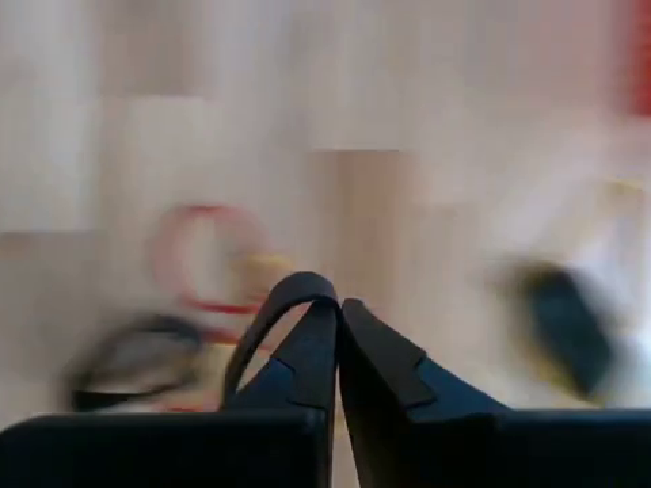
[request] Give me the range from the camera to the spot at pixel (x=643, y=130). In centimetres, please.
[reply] 20.4 cm
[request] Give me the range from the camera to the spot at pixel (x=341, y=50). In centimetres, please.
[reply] 17.2 cm
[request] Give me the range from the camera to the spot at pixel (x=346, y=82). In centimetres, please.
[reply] 17.4 cm
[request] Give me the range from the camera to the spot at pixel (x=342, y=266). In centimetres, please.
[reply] 18.1 cm
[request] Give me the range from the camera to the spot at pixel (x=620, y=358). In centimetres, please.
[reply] 18.7 cm
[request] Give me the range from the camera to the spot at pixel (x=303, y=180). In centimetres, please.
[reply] 17.4 cm
